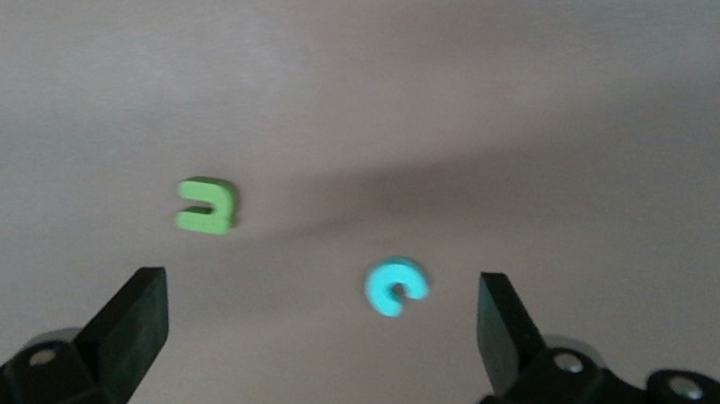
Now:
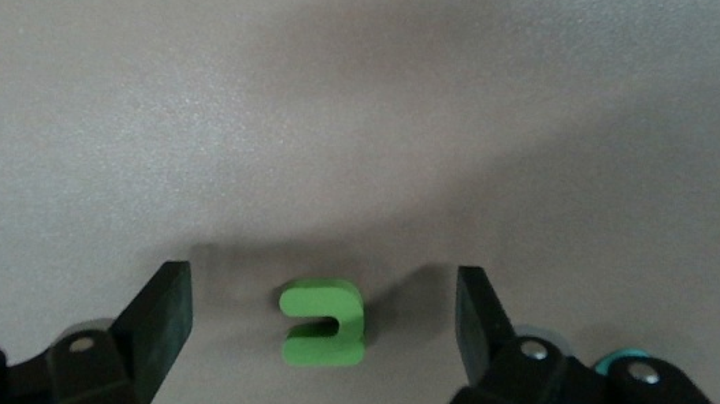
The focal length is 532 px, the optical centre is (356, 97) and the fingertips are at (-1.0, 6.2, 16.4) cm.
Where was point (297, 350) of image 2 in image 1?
[187, 219]
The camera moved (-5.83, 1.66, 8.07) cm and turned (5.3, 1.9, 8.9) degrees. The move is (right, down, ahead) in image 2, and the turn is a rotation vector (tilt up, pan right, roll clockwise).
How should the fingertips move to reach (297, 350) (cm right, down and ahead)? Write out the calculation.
Match in image 1: (187, 219)
Lens distortion: small
Without the rotation = (187, 219) rotated by (-5.3, -1.9, -8.9) degrees = (188, 301)
Parallax in x = 188 - 297 = -109 px
Pixels from centre = 188 - 356 = -168 px
Depth = (focal length × move right - pixels from centre × move ahead) / parallax = (532 × (-5.83) - (-168) × 8.07) / (-109) = (-3101.56 - (-1355.76)) / (-109) = -1745.8 / (-109) = 16.0 cm
Right of the camera = (x - centre x) × depth / focal length = (297 - 356) × 16.0 / 532 = -1.8 cm
Down from the camera = (y - centre y) × depth / focal length = (350 - 97) × 16.0 / 532 = 7.6 cm
Offset = (right, down, depth) - fingertips = (-1.8, 7.6, 16.0) - (-1.0, 6.2, 16.4) = (-0.8, 1.4, -0.4) cm
Between the fingers? maybe
